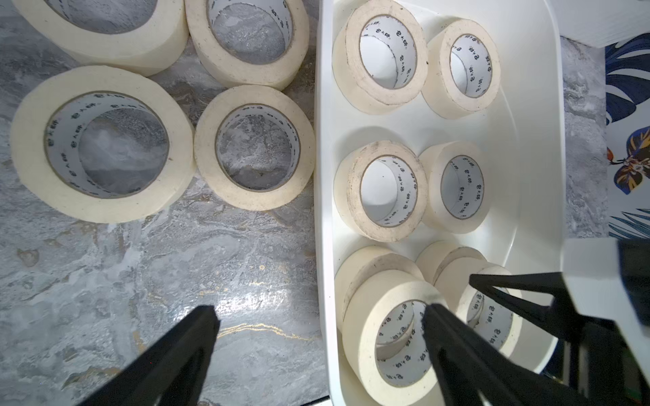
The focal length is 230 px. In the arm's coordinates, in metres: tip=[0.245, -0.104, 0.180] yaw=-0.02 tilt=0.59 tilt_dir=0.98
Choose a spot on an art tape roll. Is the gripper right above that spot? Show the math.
Art tape roll: at (75, 96)
Where the gripper would land: (268, 242)
Offset right in the image ≈ -0.150 m
Offset up in the image ≈ 0.121 m
Image right, in the arm's axes = (cos(yaw), sin(yaw)) = (cos(-0.02), sin(-0.02)) = (1.000, -0.020)
Image up, in the arm's axes = (-sin(yaw), cos(yaw)) = (0.020, 1.000)
Move = offset right × image right + offset up × image up = -0.150 × (1.000, -0.020) + 0.121 × (0.020, 1.000) = (-0.148, 0.124) m
Goal = tip + move = (0.245, -0.104) + (-0.148, 0.124) = (0.097, 0.020) m
Distance to move = √((-0.148)² + 0.124²) = 0.193 m
Lined up (within 0.02 m)? 0.193 ≥ 0.02, so no
